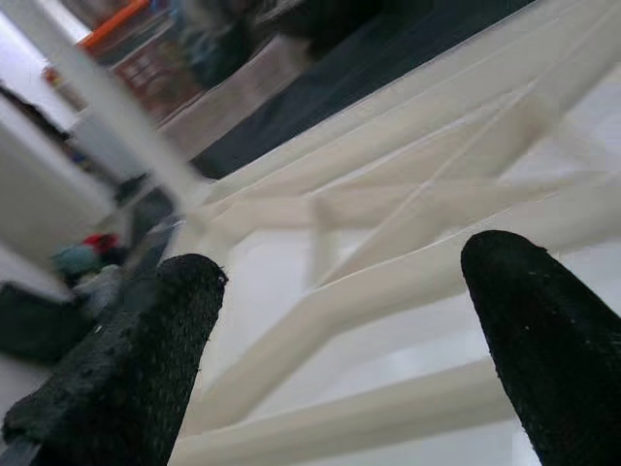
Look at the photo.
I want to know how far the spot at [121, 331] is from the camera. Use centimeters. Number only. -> 6.4
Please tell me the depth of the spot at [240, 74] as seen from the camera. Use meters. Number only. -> 1.031
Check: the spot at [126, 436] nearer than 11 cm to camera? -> yes
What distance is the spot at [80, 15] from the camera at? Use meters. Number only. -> 0.984
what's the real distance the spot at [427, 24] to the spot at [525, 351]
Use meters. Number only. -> 0.527
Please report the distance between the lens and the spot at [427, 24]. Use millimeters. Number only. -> 506
